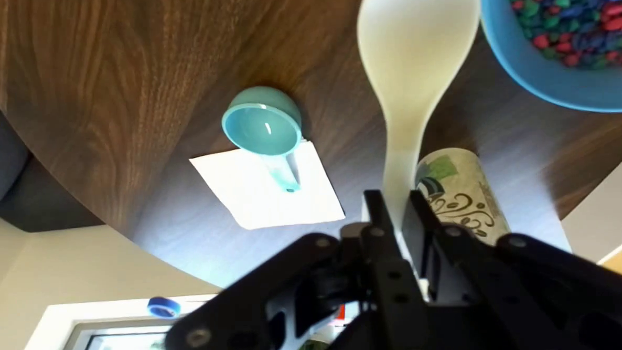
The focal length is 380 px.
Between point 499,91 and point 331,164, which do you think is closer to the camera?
point 499,91

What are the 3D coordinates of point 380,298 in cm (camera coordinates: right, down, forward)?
(1.6, 2.8, 8.8)

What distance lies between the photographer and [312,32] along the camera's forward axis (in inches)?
10.74

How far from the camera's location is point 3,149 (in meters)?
1.313

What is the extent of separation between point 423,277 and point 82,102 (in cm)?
33.4

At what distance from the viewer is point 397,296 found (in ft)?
0.292

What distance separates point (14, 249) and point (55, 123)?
5.222 ft

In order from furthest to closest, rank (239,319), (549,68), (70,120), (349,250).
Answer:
(70,120)
(549,68)
(349,250)
(239,319)

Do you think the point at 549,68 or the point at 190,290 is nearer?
the point at 549,68

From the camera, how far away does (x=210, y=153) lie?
0.378 metres

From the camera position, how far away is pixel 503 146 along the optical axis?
13.10 inches

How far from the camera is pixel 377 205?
0.494 ft

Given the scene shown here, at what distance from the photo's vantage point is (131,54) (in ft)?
0.991

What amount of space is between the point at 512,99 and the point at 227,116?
220 mm

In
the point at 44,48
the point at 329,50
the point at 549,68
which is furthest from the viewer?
the point at 44,48

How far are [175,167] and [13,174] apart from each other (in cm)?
133.8

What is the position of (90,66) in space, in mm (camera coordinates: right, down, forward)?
(-177, -87, 315)

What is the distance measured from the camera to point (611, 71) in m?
0.210

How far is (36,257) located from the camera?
156.4 cm

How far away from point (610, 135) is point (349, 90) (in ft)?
0.723

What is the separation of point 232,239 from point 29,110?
0.252m

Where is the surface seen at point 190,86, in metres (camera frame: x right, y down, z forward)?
(-0.099, -0.073, 0.320)

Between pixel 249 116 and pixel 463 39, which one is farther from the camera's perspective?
pixel 249 116
